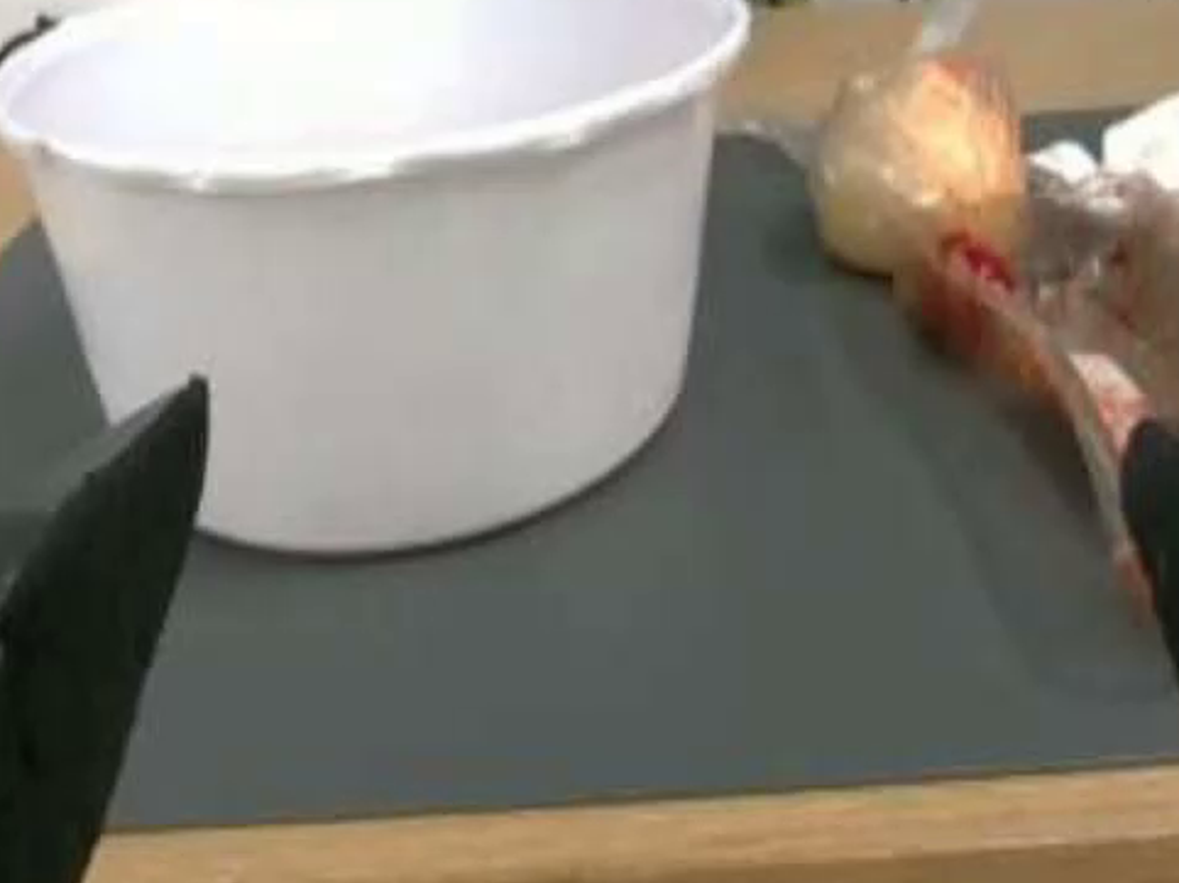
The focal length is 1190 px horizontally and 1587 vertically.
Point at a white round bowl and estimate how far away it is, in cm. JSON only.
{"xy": [387, 192], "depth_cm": 28.2}
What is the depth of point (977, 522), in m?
0.329
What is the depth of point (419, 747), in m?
0.281
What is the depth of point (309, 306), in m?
0.297
